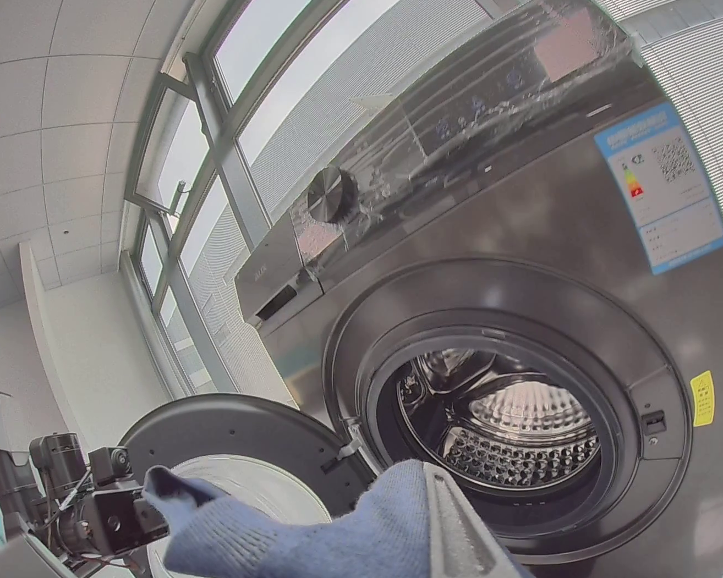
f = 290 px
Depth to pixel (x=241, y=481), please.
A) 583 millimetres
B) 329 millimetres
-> B
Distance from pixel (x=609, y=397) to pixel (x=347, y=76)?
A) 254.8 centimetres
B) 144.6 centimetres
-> B
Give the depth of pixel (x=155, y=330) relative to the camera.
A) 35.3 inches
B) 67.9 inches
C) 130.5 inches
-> C
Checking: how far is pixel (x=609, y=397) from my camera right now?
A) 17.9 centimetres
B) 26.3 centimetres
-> A
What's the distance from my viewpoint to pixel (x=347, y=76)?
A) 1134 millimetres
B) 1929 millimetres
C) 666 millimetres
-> A
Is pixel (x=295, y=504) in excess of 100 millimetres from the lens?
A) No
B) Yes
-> B
